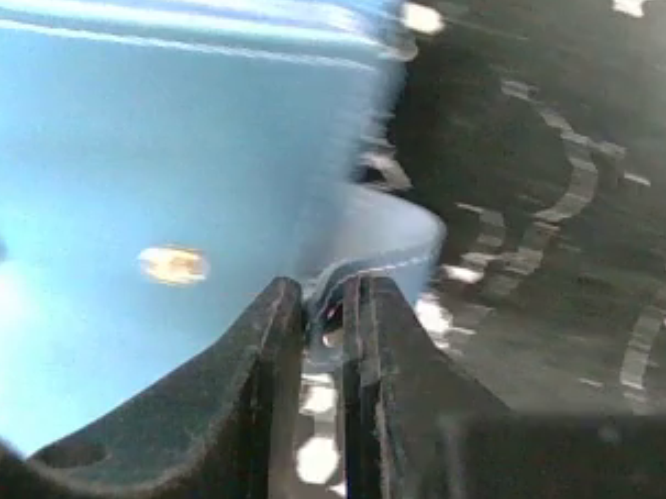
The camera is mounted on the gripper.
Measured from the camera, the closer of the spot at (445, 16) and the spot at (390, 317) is the spot at (390, 317).
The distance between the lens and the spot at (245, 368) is 10.0 cm.
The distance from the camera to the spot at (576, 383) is 17.8 cm.
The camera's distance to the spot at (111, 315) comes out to 15.6 cm.
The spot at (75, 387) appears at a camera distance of 16.4 cm.
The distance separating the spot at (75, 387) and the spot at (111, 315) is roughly 1.8 cm.
